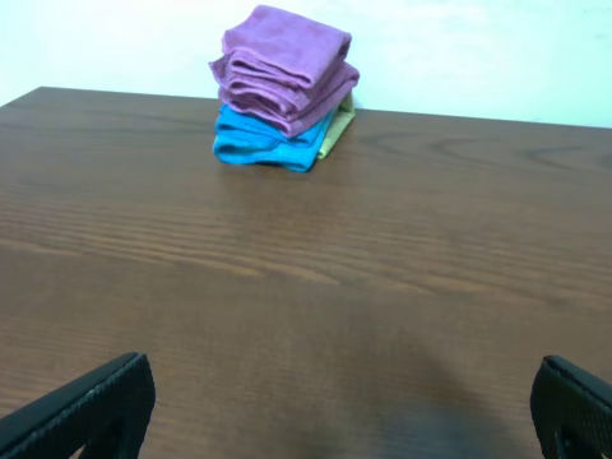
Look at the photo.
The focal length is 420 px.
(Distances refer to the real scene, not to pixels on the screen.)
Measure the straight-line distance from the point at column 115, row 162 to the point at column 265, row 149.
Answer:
176 millimetres.
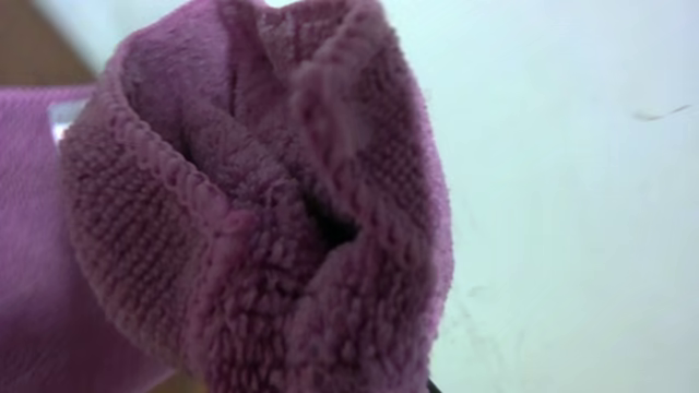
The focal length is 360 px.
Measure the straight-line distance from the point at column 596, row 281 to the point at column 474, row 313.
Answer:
104 millimetres.
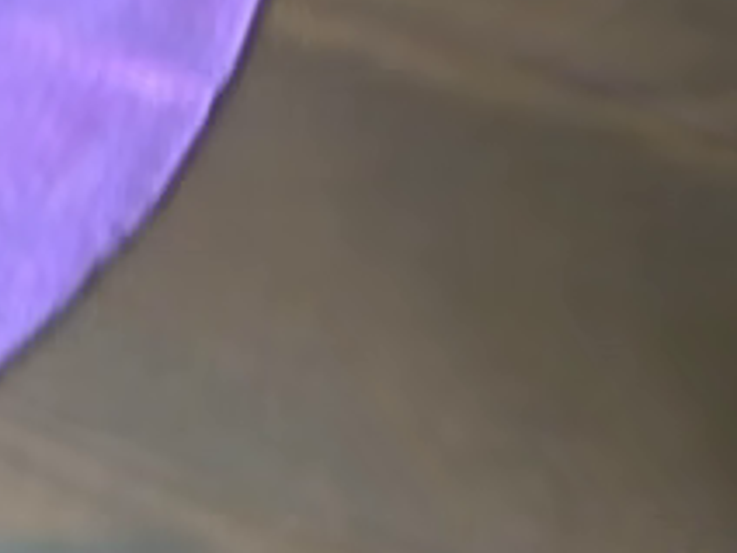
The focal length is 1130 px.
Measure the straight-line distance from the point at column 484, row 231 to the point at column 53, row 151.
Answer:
154 millimetres.
